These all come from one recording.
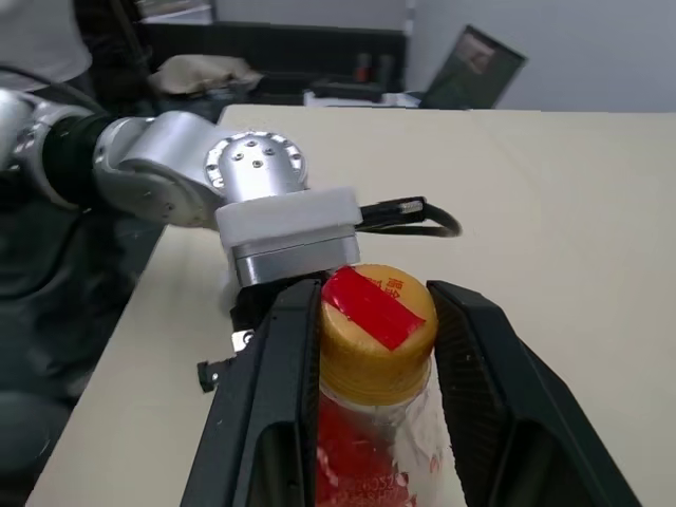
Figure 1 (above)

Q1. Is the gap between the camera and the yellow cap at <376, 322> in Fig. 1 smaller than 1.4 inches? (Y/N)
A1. N

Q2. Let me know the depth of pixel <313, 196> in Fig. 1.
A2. 6 inches

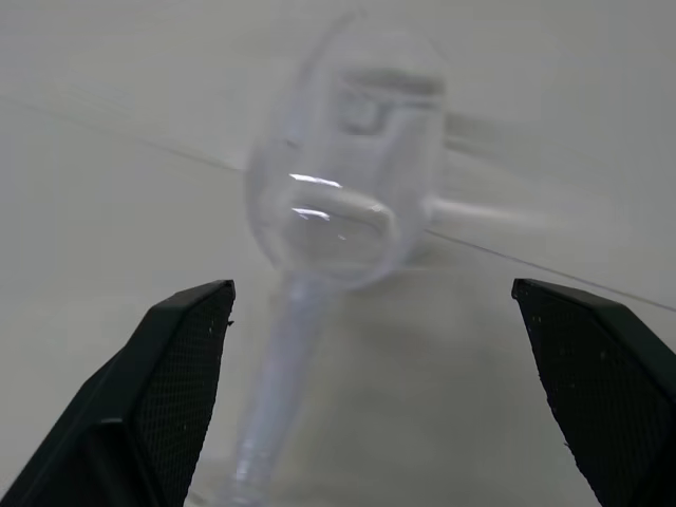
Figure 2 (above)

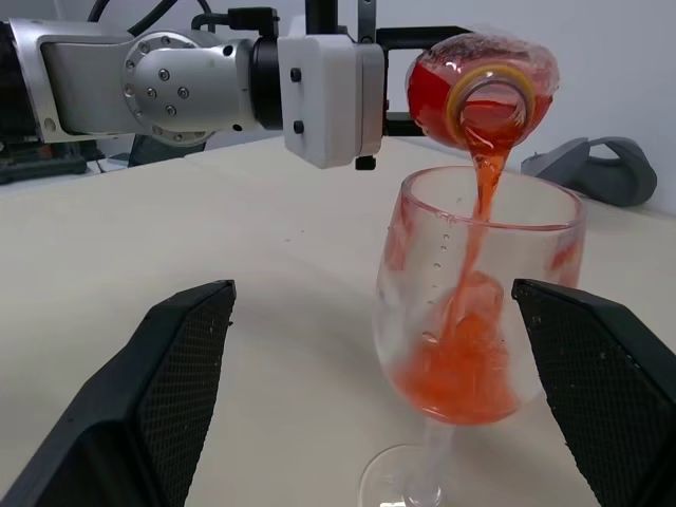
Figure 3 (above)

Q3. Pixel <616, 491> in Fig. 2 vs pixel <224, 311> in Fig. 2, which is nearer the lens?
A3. Pixel <616, 491> in Fig. 2

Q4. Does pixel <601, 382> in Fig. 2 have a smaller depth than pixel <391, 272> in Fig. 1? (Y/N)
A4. Y

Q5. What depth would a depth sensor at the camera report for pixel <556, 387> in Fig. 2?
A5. 3 inches

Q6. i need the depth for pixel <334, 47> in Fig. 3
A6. 7 inches

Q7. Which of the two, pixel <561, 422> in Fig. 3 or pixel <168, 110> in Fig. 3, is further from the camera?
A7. Pixel <168, 110> in Fig. 3

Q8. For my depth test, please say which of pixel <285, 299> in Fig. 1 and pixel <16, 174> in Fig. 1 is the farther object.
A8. Pixel <16, 174> in Fig. 1

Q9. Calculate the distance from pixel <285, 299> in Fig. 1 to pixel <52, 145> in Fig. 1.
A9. 9 inches

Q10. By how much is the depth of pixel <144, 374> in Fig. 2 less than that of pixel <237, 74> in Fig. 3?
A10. 6 inches

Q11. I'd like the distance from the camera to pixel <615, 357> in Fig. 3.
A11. 3 inches

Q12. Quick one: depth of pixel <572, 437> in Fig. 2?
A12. 3 inches

